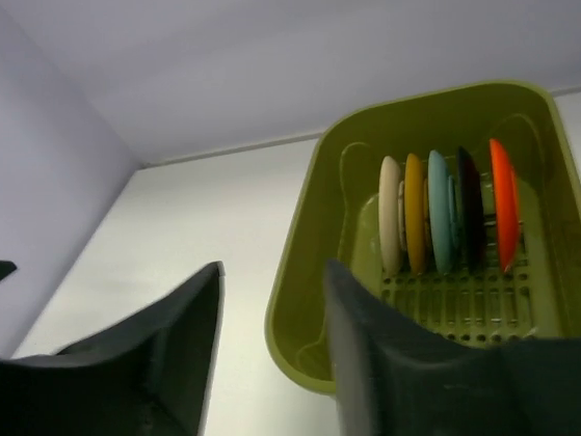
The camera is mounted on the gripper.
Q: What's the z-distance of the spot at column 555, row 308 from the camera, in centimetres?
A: About 42.9 cm.
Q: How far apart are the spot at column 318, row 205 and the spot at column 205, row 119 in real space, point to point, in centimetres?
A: About 53.4 cm.
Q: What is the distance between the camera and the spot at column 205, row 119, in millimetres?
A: About 948 mm.
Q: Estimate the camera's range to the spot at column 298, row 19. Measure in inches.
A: About 27.6 in.
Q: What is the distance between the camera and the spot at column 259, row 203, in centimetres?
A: About 78.4 cm.
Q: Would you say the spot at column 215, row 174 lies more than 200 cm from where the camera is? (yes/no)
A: No.
